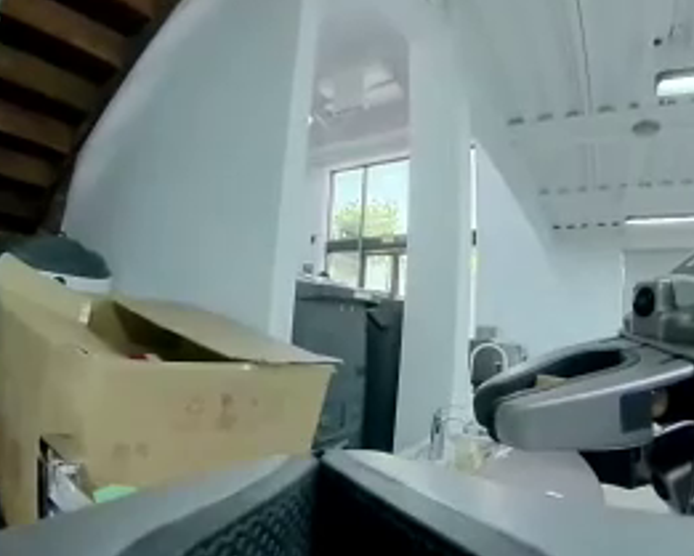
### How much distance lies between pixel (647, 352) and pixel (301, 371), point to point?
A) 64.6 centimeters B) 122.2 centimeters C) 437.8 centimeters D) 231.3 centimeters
A

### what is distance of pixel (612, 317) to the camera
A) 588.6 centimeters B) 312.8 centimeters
A

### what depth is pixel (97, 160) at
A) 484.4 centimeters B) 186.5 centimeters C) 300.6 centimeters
B

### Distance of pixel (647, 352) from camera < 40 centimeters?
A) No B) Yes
B

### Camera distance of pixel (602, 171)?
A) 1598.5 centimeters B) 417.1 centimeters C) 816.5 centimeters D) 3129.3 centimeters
B

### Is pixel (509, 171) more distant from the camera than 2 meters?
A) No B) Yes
B

